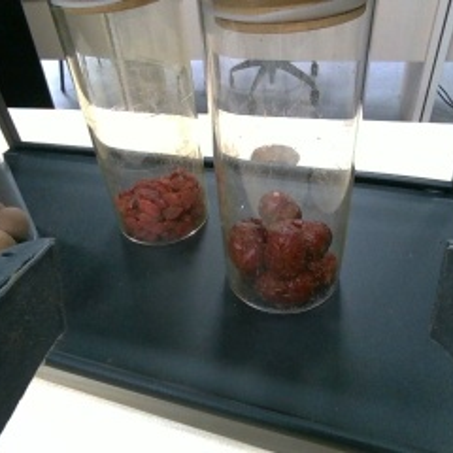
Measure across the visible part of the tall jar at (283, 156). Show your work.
True size ≈ 5.9 cm
Opposite edges: (214, 156), (352, 156)
Size in pixels = 352 − 214 = 138 px
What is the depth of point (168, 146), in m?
0.232
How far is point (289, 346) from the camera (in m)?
0.205
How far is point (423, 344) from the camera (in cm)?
19.9
